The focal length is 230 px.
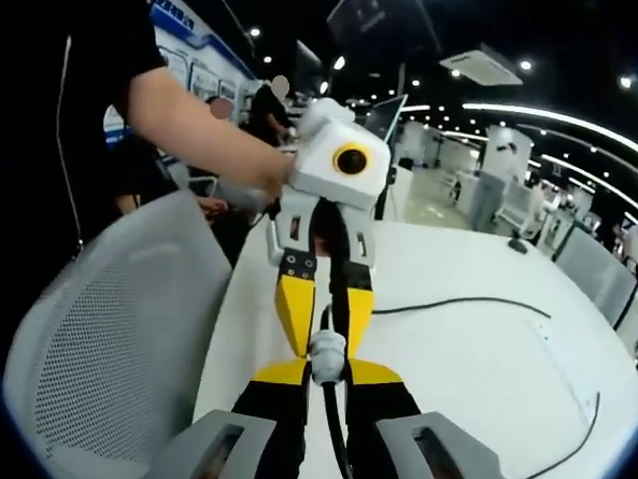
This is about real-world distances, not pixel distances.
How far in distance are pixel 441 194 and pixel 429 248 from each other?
467.8 cm

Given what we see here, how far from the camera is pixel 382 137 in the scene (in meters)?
0.592

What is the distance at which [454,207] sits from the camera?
4.001 metres

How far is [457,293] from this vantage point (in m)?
0.386

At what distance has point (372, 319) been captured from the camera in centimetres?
31.8

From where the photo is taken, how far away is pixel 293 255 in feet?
0.498

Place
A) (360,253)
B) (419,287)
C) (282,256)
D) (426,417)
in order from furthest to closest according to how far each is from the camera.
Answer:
(419,287), (360,253), (282,256), (426,417)

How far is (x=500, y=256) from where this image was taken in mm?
570

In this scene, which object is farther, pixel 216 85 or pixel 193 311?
pixel 216 85

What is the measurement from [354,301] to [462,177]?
4.865 meters

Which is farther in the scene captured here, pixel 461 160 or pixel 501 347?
pixel 461 160

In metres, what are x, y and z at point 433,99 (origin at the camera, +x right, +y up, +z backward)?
(2.585, 3.226, -4.008)

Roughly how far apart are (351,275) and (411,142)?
5850mm

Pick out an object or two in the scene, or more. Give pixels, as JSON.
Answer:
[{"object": "grey mesh-backed chair", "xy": [104, 328]}]

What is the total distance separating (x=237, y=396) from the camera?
187mm

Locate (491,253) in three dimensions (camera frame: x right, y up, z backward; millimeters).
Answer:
(552, -38, -578)

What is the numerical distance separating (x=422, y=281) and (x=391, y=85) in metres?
5.222

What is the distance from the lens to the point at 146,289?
20.2cm
